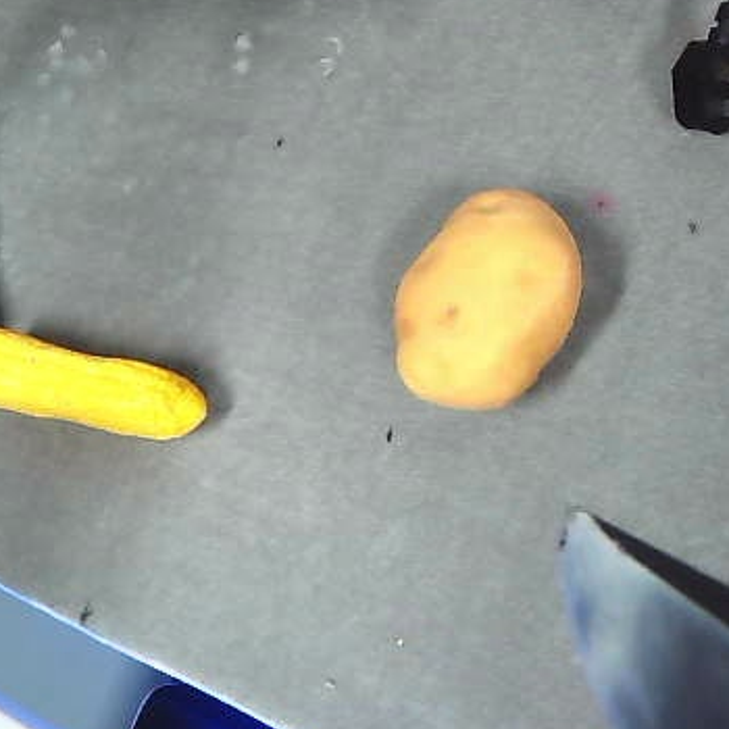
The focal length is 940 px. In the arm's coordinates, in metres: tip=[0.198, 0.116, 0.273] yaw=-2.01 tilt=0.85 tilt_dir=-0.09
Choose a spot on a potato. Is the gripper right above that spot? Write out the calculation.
Potato: pixel (486, 298)
Spot straight below the gripper: (481, 683)
Gap right in the picture: about 0.022 m
Gap up in the picture: about 0.131 m
Picture right, in the arm's axes = (cos(yaw), sin(yaw)) = (cos(-2.01), sin(-2.01)) = (-0.425, -0.905)
Picture up, in the arm's axes = (-sin(yaw), cos(yaw)) = (0.905, -0.425)
Move = gap right * picture right + gap up * picture up = 0.022 * (-0.425, -0.905) + 0.131 * (0.905, -0.425) = (0.109, -0.076) m
Target = tip + move = (0.198, 0.116) + (0.109, -0.076) = (0.307, 0.040) m
Length of the move = sqrt(0.109^2 + (-0.076)^2) = 0.133 m
Lined up (within 0.02 m)? 0.133 >= 0.02, so no
